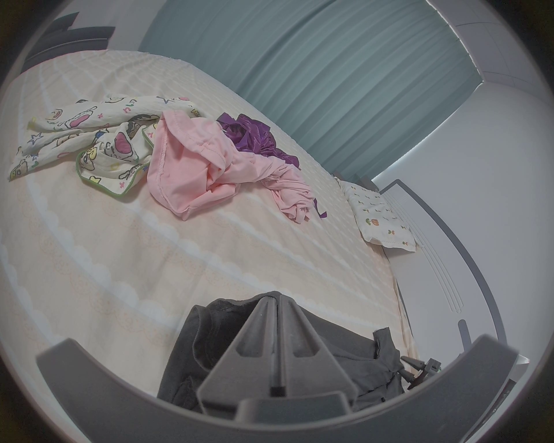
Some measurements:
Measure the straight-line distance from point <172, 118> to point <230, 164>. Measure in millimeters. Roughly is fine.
105 millimetres

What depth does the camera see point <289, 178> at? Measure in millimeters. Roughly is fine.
341 millimetres

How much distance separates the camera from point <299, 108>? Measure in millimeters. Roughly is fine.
1130 millimetres

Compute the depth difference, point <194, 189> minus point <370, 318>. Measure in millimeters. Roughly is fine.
-167 millimetres

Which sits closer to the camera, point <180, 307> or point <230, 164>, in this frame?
point <180, 307>

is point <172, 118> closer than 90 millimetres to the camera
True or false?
false

